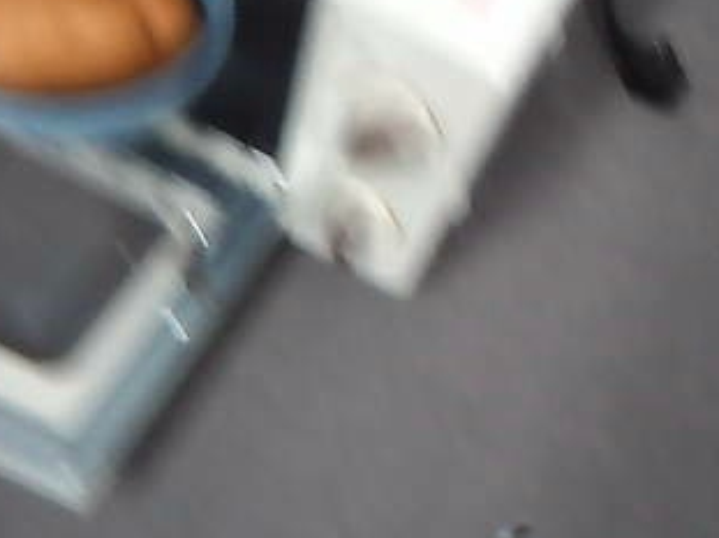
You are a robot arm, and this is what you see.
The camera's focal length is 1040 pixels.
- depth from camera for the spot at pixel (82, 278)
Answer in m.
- 0.506 m
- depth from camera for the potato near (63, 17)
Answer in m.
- 0.396 m
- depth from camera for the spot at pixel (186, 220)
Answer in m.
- 0.486 m
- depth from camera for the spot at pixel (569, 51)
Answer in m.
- 0.621 m
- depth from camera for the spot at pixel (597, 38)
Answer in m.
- 0.630 m
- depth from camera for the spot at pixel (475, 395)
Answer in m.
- 0.512 m
